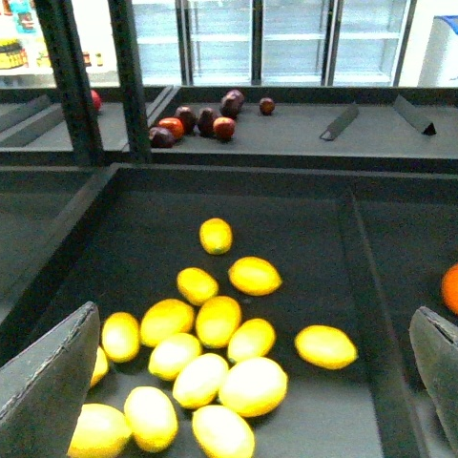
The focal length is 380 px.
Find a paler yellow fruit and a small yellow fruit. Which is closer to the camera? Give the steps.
Paler yellow fruit: pixel (162, 424), depth ≈ 42.1 cm
Small yellow fruit: pixel (323, 345), depth ≈ 51.8 cm
Comparison: 42.1 < 51.8
Closer to the camera: paler yellow fruit
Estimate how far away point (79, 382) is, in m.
0.09
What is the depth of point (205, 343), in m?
0.54
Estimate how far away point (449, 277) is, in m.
0.58
